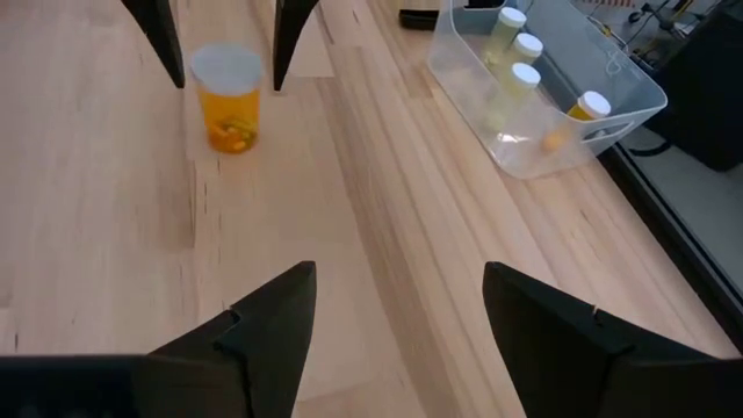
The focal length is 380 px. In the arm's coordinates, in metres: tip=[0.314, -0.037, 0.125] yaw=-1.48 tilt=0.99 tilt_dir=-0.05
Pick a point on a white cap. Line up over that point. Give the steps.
White cap: pixel (225, 65)
Spot straight below the gripper: (338, 377)
Offset right in the picture ≈ -0.094 m
Offset up in the picture ≈ 0.169 m
Picture right, in the arm's axes = (cos(yaw), sin(yaw)) = (cos(-1.48), sin(-1.48)) = (0.091, -0.996)
Picture up, in the arm's axes = (-sin(yaw), cos(yaw)) = (0.996, 0.091)
Move = offset right × picture right + offset up × picture up = -0.094 × (0.091, -0.996) + 0.169 × (0.996, 0.091) = (0.160, 0.109) m
New position = tip + move = (0.314, -0.037) + (0.160, 0.109) = (0.474, 0.072) m
Distance to move = √(0.160² + 0.109²) = 0.194 m
Lined up before the move (within 0.02 m)? 0.194 ≥ 0.02, so no
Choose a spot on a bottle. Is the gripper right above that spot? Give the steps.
Bottle: pixel (512, 19)
Spot straight below the gripper: (338, 377)
Offset right in the picture ≈ 0.145 m
Offset up in the picture ≈ 0.324 m
Picture right, in the arm's axes = (cos(yaw), sin(yaw)) = (cos(-1.48), sin(-1.48)) = (0.091, -0.996)
Picture up, in the arm's axes = (-sin(yaw), cos(yaw)) = (0.996, 0.091)
Move = offset right × picture right + offset up × picture up = 0.145 × (0.091, -0.996) + 0.324 × (0.996, 0.091) = (0.336, -0.115) m
New position = tip + move = (0.314, -0.037) + (0.336, -0.115) = (0.650, -0.152) m
Distance to move = √(0.336² + (-0.115)²) = 0.355 m
Lined up (within 0.02 m)? 0.355 ≥ 0.02, so no
